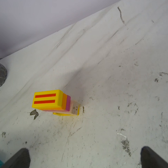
The forward distance from the fingertips along the tool axis to the tower at x=52, y=102 is 11.0 cm.
In the photo, the tower at x=52, y=102 is found to the left of the gripper.
